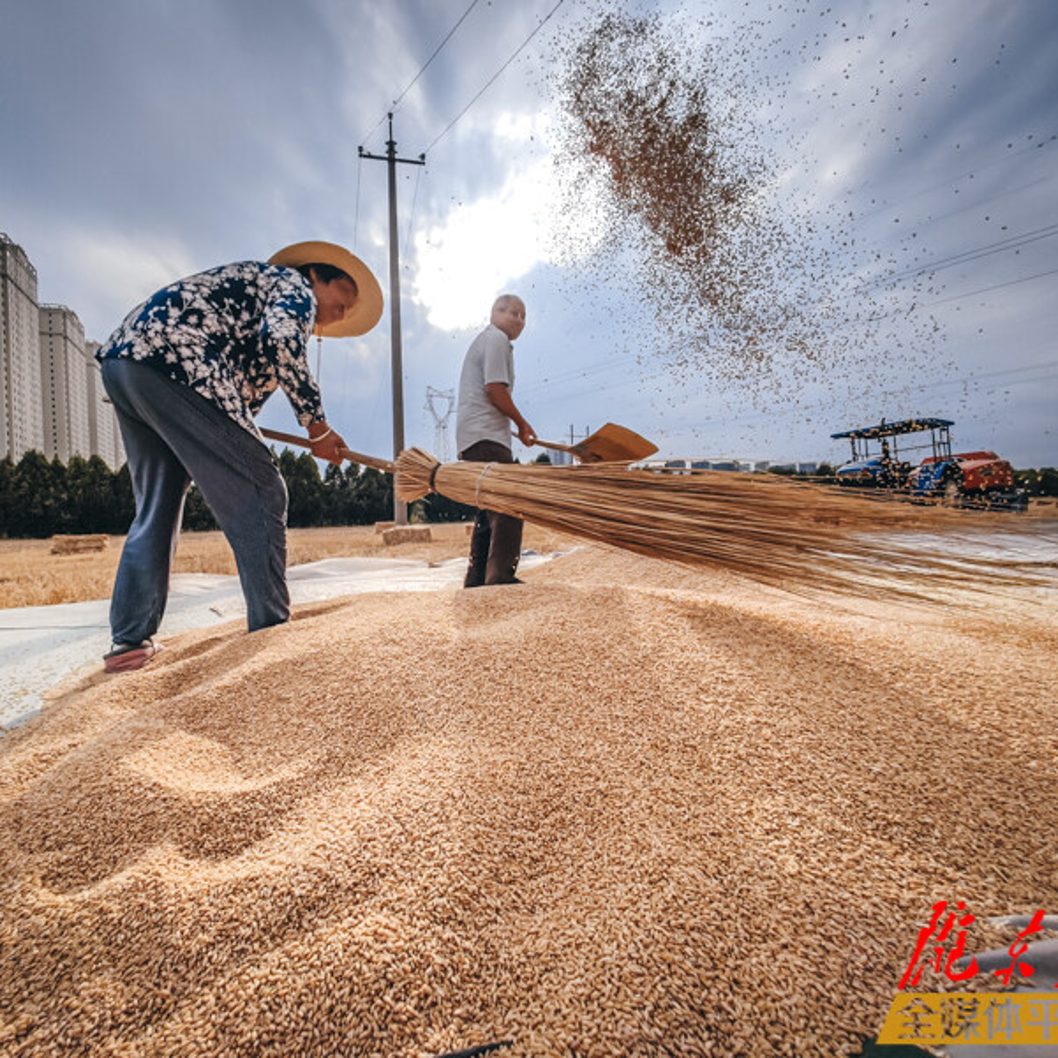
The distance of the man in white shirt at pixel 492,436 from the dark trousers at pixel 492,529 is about 1.9 ft.
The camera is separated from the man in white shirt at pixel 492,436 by 12.3 ft.
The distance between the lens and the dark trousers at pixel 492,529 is 11.6 ft.
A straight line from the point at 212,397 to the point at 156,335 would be 1.1 ft long.
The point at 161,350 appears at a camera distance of 8.3 ft.
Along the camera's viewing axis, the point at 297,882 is 4.4 ft out.
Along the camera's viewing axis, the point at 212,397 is 8.3 ft out.
